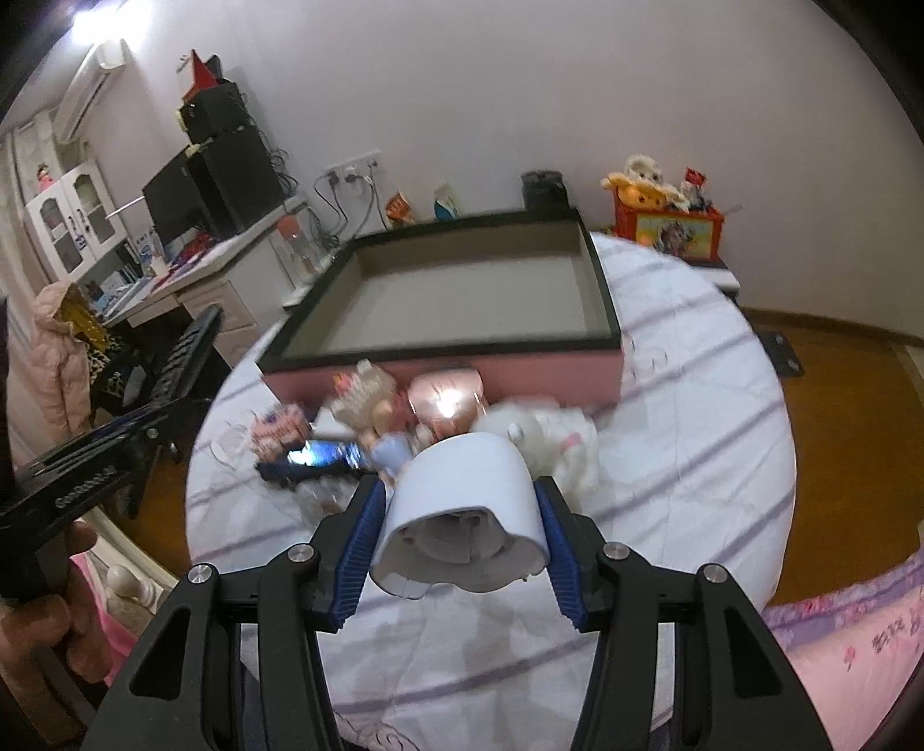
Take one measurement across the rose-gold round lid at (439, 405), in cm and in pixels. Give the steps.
Physical size ≈ 4.2 cm
Opposite edges: (413, 411), (484, 395)
Size in the image = √((484 − 413)² + (411 − 395)²) = 73 px
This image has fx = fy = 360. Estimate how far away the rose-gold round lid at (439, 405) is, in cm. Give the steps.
Distance from the camera = focal length × physical size ÷ size in the image = 360 × 4.2 ÷ 73 = 20.7 cm
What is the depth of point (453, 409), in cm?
20.1
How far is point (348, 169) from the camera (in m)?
1.061
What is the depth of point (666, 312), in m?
0.274
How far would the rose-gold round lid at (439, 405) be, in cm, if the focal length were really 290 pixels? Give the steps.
Distance from the camera = focal length × physical size ÷ size in the image = 290 × 4.2 ÷ 73 = 16.7 cm
